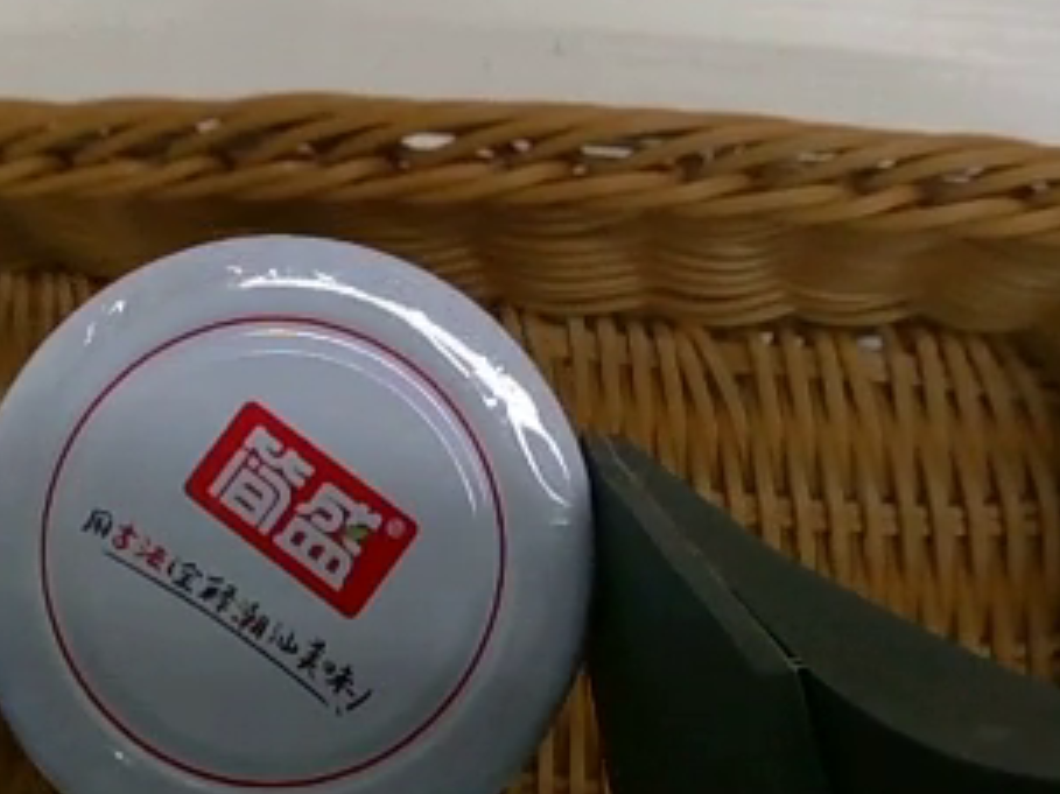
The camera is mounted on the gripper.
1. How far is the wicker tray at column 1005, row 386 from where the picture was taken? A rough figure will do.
Maybe 10 inches.
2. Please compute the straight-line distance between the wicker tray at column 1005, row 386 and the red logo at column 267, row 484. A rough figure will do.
Best guess: 7 inches.
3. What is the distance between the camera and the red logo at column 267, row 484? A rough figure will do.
Estimated at 5 inches.
